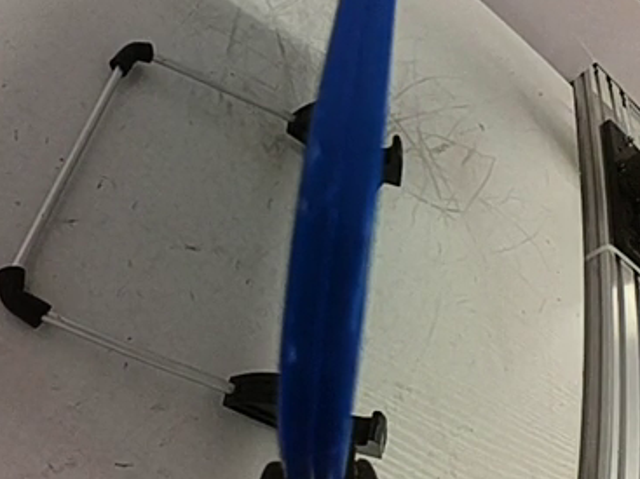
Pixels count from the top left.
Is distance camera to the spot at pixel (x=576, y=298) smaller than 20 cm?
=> no
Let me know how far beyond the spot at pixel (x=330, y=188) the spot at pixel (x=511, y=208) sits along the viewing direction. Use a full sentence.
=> Measured from the camera, the spot at pixel (x=511, y=208) sits behind the spot at pixel (x=330, y=188) by 38.5 cm.
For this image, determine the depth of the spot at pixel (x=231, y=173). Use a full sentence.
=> The distance from the camera to the spot at pixel (x=231, y=173) is 30.0 cm.
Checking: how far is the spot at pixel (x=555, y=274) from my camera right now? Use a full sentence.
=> The spot at pixel (x=555, y=274) is at a depth of 43.1 cm.
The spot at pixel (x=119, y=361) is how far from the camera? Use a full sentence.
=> Measured from the camera, the spot at pixel (x=119, y=361) is 22.3 cm away.
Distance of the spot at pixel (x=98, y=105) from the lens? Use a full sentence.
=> Seen from the camera, the spot at pixel (x=98, y=105) lies at a depth of 27.0 cm.
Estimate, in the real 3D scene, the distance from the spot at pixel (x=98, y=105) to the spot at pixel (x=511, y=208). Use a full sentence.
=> Taking depth into account, the spot at pixel (x=98, y=105) and the spot at pixel (x=511, y=208) are 30.9 cm apart.
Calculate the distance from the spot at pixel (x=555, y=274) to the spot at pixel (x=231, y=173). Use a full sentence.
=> As the crow flies, the spot at pixel (x=555, y=274) to the spot at pixel (x=231, y=173) is 26.8 cm.
